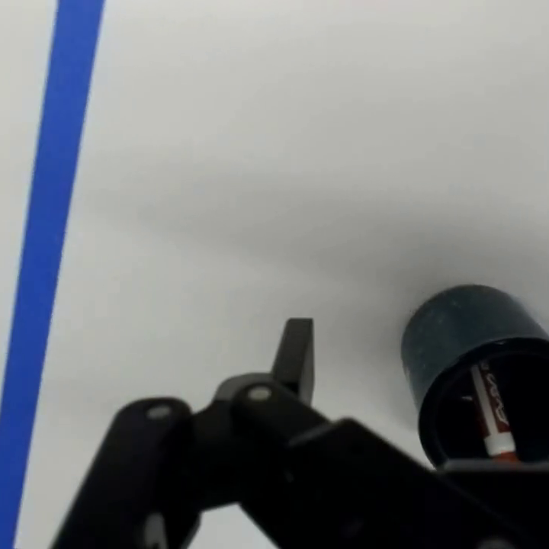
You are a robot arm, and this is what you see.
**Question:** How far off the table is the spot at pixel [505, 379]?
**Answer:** approx. 4.1 cm

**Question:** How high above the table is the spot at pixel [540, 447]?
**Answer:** approx. 8.6 cm

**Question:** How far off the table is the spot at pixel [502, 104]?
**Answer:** approx. 0.0 cm

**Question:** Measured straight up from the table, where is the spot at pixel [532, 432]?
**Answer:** approx. 7.6 cm

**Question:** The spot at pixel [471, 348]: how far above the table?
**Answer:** approx. 8.3 cm

